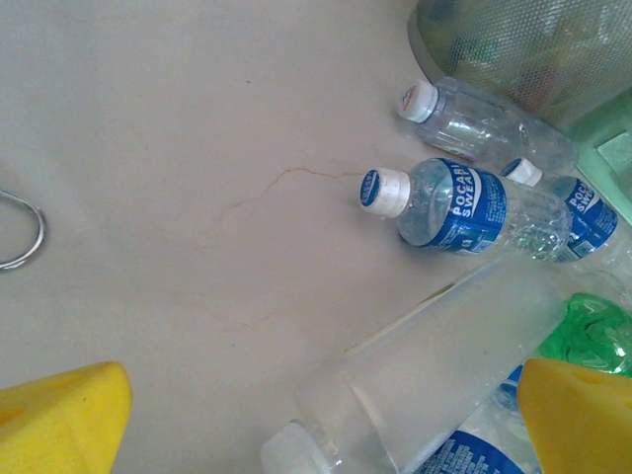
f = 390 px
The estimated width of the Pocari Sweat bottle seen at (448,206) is 0.056 m.
